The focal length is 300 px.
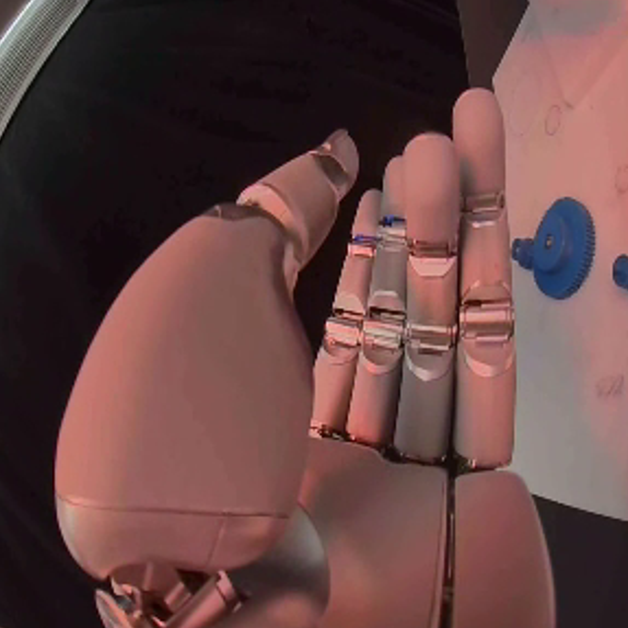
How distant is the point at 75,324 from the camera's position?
2.040ft

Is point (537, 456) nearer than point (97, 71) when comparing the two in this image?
Yes

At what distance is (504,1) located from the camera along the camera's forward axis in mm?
265

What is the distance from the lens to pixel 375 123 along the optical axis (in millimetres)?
714

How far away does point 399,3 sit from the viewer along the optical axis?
78.6 cm

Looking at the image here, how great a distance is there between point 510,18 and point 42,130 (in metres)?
1.33

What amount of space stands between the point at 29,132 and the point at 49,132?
13.9 centimetres

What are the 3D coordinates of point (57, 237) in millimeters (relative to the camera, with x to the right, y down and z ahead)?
(-740, -154, 644)

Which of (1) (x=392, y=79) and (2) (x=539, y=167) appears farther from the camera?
(1) (x=392, y=79)

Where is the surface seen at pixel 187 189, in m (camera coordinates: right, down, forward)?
(-0.320, -0.249, 0.674)

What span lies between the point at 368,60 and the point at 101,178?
842mm

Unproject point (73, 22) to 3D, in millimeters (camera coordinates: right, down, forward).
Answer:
(-1101, -1038, 786)

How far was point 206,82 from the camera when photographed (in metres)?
0.71

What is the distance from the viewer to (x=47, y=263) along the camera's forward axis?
63.2 cm

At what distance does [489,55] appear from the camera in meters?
0.32

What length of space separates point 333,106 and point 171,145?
454 mm

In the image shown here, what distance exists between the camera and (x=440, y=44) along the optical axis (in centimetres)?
76.5

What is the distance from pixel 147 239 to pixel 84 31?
0.97 meters

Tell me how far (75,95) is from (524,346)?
1304 millimetres

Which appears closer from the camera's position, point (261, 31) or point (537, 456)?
point (537, 456)

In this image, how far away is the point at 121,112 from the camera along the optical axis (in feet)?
2.29
